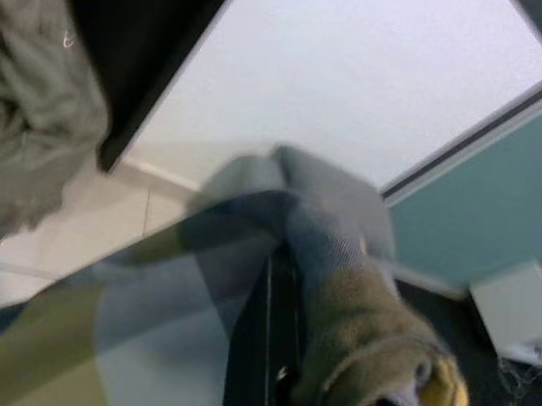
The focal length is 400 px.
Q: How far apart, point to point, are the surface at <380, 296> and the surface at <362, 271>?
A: ~8 millimetres
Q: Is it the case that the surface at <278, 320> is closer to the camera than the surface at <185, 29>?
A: yes
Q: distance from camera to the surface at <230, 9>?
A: ~818 millimetres
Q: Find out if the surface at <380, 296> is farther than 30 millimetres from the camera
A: yes
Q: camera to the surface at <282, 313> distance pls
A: ~80 millimetres
